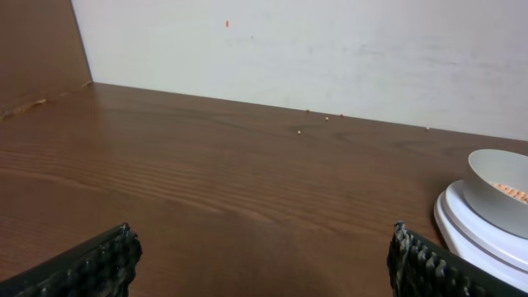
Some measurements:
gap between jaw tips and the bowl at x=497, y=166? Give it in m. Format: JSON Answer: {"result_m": 0.384}
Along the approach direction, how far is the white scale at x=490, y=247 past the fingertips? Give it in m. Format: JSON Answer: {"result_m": 0.127}
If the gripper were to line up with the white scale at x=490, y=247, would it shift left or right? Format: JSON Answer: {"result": "right"}
